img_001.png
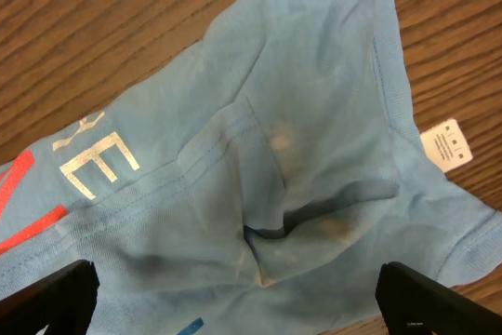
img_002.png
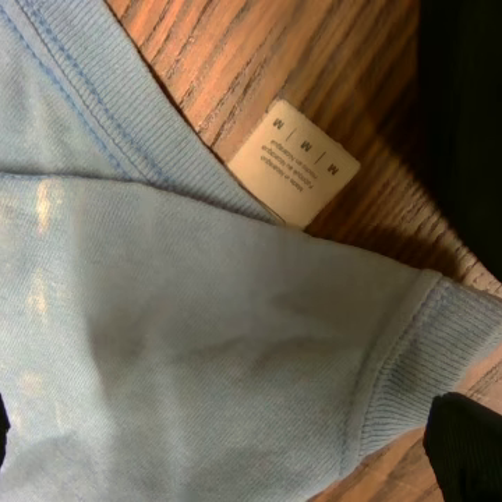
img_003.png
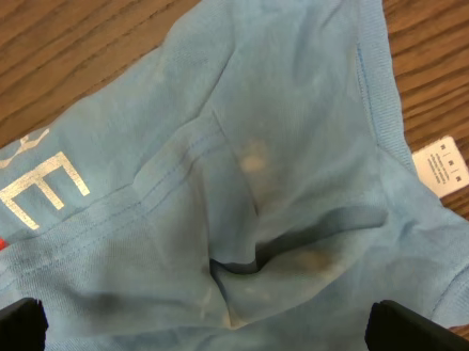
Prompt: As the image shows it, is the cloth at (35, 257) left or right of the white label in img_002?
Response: left

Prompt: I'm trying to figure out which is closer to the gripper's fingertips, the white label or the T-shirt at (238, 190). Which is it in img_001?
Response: the T-shirt

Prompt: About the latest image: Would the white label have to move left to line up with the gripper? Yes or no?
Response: yes

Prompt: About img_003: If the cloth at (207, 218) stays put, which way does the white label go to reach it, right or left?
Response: left

